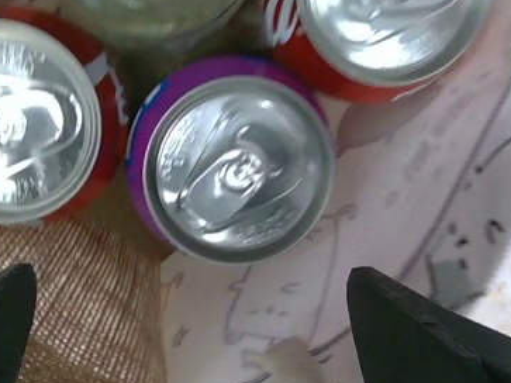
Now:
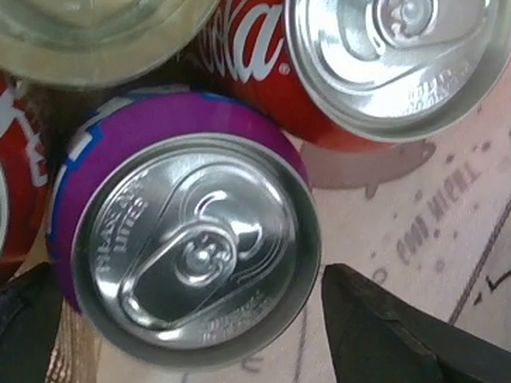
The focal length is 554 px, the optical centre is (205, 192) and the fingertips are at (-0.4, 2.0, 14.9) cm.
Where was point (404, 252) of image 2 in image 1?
[410, 173]
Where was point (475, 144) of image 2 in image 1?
[475, 75]
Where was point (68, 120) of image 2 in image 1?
[145, 85]
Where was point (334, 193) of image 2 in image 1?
[361, 148]
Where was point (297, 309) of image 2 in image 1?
[316, 218]
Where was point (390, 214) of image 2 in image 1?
[402, 148]
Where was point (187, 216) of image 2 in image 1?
[228, 143]
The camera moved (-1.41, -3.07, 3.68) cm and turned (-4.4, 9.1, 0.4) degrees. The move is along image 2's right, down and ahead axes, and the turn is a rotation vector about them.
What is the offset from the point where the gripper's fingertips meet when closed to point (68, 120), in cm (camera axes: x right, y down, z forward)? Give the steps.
In image 1: (145, 85)
Lens distortion: small
Corrected for the turn = (145, 85) rotated by (4.4, -9.1, -0.4) degrees = (51, 37)
Shift in y = 37 - 120 = -83 px
Pixels from centre = 37 - 192 = -155 px
Depth = (focal length × move down - pixels from centre × move ahead) / shift = (554 × (-3.07) - (-155) × 3.68) / (-83) = (-1700.78 - (-570.4)) / (-83) = -1130.38 / (-83) = 13.6 cm
Right of the camera = (x - centre x) × depth / focal length = (68 - 205) × 13.6 / 554 = -3.4 cm
Down from the camera = (y - centre y) × depth / focal length = (120 - 192) × 13.6 / 554 = -1.8 cm
From the fingertips = (right, down, depth) - fingertips = (-3.4, -1.8, 13.6) - (-0.4, 2.0, 14.9) = (-3.0, -3.8, -1.3) cm
Is that point where the fingertips would close? no
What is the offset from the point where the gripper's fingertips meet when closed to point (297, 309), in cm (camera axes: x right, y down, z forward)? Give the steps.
In image 1: (316, 218)
Lens distortion: small
Corrected for the turn = (316, 218) rotated by (4.4, -9.1, -0.4) degrees = (227, 175)
Shift in y = 175 - 309 = -134 px
Pixels from centre = 175 - 192 = -17 px
Depth = (focal length × move down - pixels from centre × move ahead) / shift = (554 × (-3.07) - (-17) × 3.68) / (-134) = (-1700.78 - (-62.56)) / (-134) = -1638.22 / (-134) = 12.2 cm
Right of the camera = (x - centre x) × depth / focal length = (297 - 205) × 12.2 / 554 = 2.0 cm
Down from the camera = (y - centre y) × depth / focal length = (309 - 192) × 12.2 / 554 = 2.6 cm
From the fingertips = (right, down, depth) - fingertips = (2.0, 2.6, 12.2) - (-0.4, 2.0, 14.9) = (2.4, 0.6, -2.7) cm
Is that point where the fingertips would close? maybe
